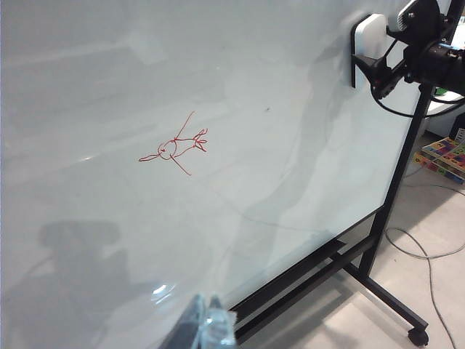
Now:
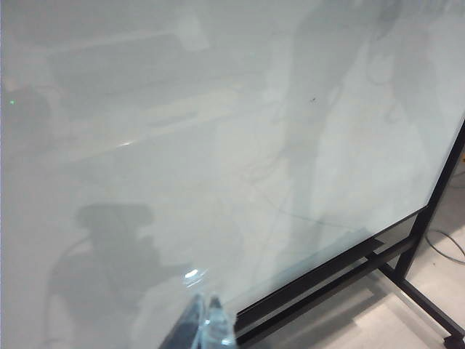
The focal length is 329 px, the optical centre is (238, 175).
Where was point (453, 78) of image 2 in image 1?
[397, 85]
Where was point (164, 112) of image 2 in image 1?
[122, 126]
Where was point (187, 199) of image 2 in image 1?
[151, 213]
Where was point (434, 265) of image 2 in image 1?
[395, 261]
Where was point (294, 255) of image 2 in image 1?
[262, 261]
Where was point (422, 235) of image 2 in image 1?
[381, 234]
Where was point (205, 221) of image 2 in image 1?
[171, 233]
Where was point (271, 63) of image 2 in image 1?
[226, 76]
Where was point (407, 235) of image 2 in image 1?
[368, 234]
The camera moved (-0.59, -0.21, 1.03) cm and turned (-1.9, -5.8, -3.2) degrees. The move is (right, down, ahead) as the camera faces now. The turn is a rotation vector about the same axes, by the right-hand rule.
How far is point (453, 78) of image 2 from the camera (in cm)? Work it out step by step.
Same point in image 1: (397, 85)
Lens distortion: small
Without the rotation = (397, 85) rotated by (1.9, 5.8, 3.2) degrees = (448, 78)
Shift in x = 448 - 453 = -5 px, too small to triangulate
Depth by eye ≈ 71.1 cm
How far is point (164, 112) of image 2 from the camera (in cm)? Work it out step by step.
Same point in image 1: (122, 126)
Lens distortion: small
Without the rotation = (122, 126) rotated by (1.9, 5.8, 3.2) degrees = (161, 111)
Shift in x = 161 - 164 = -3 px, too small to triangulate
Depth by eye ≈ 38.5 cm
